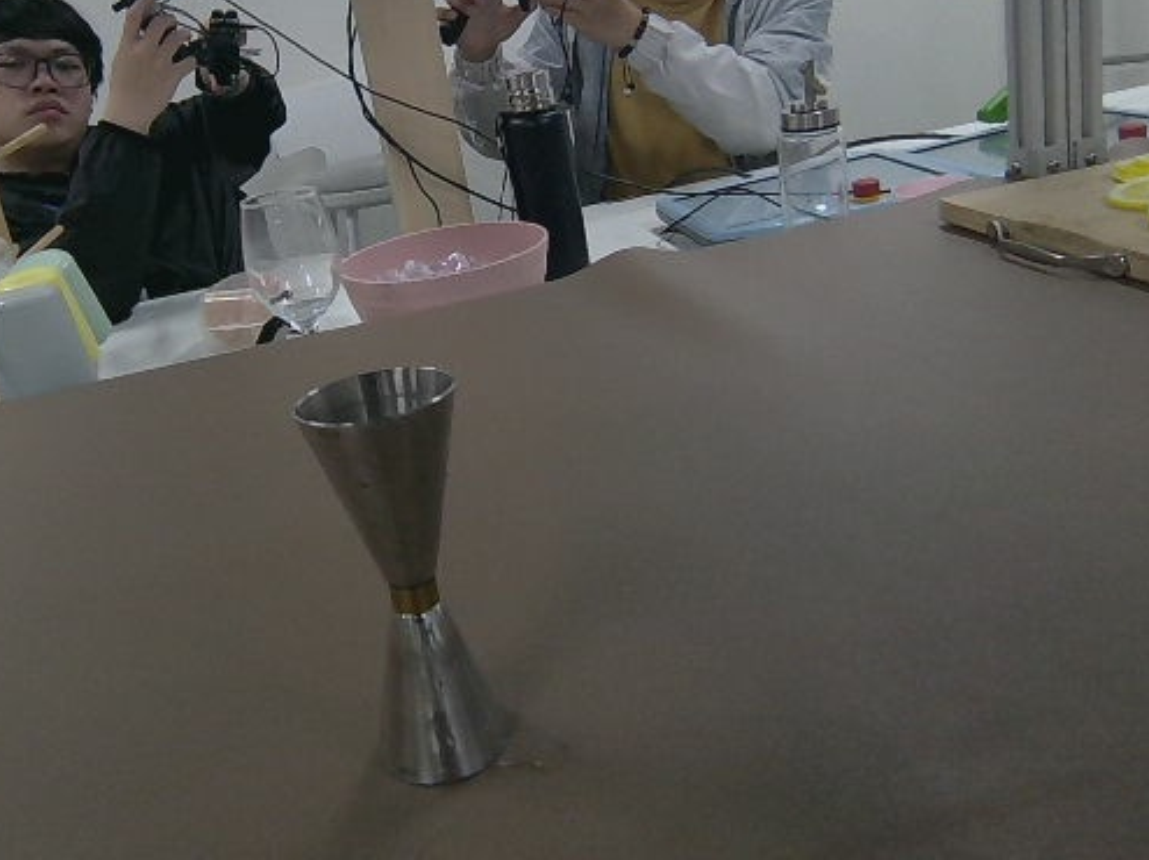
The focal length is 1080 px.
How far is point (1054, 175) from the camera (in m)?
0.775
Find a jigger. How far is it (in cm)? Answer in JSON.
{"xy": [375, 428], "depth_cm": 28.9}
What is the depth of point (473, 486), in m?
0.504
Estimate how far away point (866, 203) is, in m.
1.131
